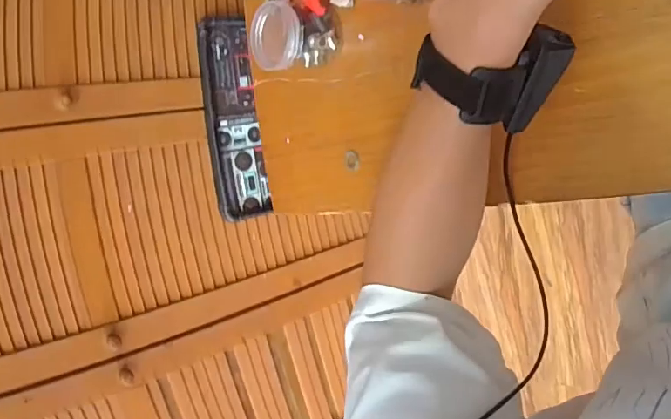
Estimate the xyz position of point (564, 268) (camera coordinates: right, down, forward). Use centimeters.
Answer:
(51.7, 14.7, 115.9)

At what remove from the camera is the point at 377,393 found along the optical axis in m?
0.318

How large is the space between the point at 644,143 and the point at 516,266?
3.254ft

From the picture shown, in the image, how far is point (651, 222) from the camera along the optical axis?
0.460 metres

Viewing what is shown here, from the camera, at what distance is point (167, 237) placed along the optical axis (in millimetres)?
989

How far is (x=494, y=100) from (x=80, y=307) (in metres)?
0.826

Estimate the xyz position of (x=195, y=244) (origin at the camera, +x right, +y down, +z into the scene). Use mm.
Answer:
(-275, 73, 1023)

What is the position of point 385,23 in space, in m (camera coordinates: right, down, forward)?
(0.041, -0.166, 0.460)

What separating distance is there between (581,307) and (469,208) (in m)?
0.976

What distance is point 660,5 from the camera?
0.285 metres

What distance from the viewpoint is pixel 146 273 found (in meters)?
0.956

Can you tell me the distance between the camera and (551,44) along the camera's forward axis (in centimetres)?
29.4

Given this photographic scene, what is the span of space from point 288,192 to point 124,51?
1.730ft

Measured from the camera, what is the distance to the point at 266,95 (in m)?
0.606

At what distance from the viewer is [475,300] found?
1393mm

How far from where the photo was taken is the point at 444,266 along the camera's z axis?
36.5 centimetres
